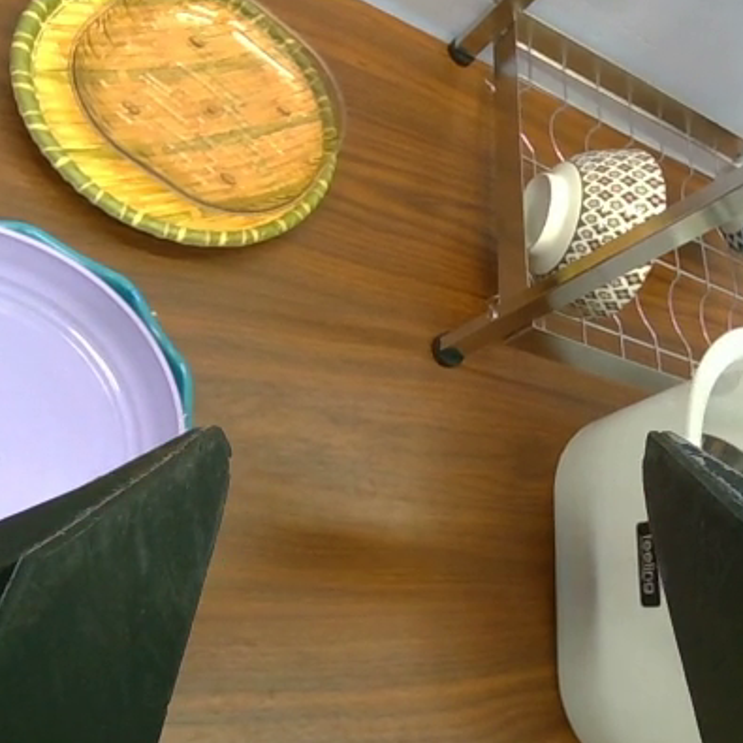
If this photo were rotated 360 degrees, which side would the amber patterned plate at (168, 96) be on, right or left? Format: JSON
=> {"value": "left"}
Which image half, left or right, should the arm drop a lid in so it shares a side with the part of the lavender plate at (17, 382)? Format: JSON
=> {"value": "left"}
